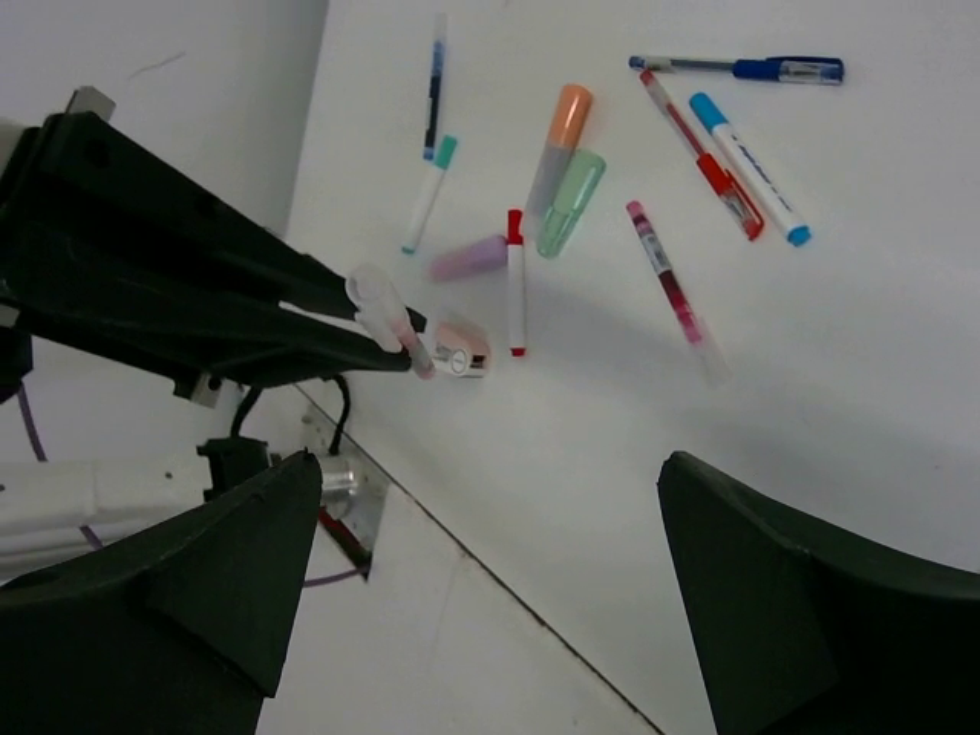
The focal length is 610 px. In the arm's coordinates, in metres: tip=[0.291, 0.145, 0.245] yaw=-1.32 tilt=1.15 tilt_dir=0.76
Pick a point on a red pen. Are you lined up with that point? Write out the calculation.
Red pen: at (723, 182)
Going straight down, the gripper lands at: (840, 434)
Gap right in the picture ~ -0.059 m
Gap up in the picture ~ 0.154 m
Picture right, in the arm's axes = (cos(yaw), sin(yaw)) = (cos(-1.32), sin(-1.32)) = (0.248, -0.969)
Picture up, in the arm's axes = (-sin(yaw), cos(yaw)) = (0.969, 0.248)
Move = gap right * picture right + gap up * picture up = -0.059 * (0.248, -0.969) + 0.154 * (0.969, 0.248) = (0.135, 0.095) m
Target = tip + move = (0.291, 0.145) + (0.135, 0.095) = (0.426, 0.240) m
Length of the move = sqrt(0.135**2 + 0.095**2) = 0.165 m
Lined up (within 0.02 m)? 0.165 >= 0.02, so no
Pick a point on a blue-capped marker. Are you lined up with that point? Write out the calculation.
Blue-capped marker: at (715, 123)
Going straight down, the gripper lands at: (840, 434)
Gap right in the picture ~ -0.061 m
Gap up in the picture ~ 0.193 m
Picture right, in the arm's axes = (cos(yaw), sin(yaw)) = (cos(-1.32), sin(-1.32)) = (0.248, -0.969)
Picture up, in the arm's axes = (-sin(yaw), cos(yaw)) = (0.969, 0.248)
Move = gap right * picture right + gap up * picture up = -0.061 * (0.248, -0.969) + 0.193 * (0.969, 0.248) = (0.172, 0.107) m
Target = tip + move = (0.291, 0.145) + (0.172, 0.107) = (0.463, 0.252) m
Length of the move = sqrt(0.172**2 + 0.107**2) = 0.203 m
Lined up (within 0.02 m)? 0.203 >= 0.02, so no
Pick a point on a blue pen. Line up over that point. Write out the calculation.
Blue pen: at (804, 69)
Going straight down, the gripper lands at: (840, 434)
Gap right in the picture ~ -0.006 m
Gap up in the picture ~ 0.205 m
Picture right, in the arm's axes = (cos(yaw), sin(yaw)) = (cos(-1.32), sin(-1.32)) = (0.248, -0.969)
Picture up, in the arm's axes = (-sin(yaw), cos(yaw)) = (0.969, 0.248)
Move = gap right * picture right + gap up * picture up = -0.006 * (0.248, -0.969) + 0.205 * (0.969, 0.248) = (0.197, 0.057) m
Target = tip + move = (0.291, 0.145) + (0.197, 0.057) = (0.488, 0.202) m
Length of the move = sqrt(0.197**2 + 0.057**2) = 0.205 m
Lined up to begin with (within 0.02 m)? 0.205 >= 0.02, so no
